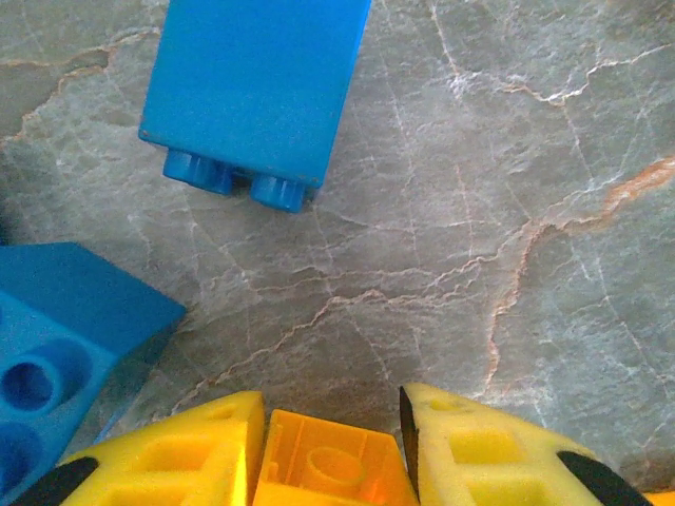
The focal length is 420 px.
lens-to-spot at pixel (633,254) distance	11 cm
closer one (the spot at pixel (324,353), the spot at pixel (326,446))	The spot at pixel (326,446)
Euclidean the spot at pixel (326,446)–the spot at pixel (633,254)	9 cm
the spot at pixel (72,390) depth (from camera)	6 cm
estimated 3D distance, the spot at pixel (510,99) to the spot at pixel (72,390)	11 cm
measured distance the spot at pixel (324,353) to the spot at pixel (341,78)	6 cm
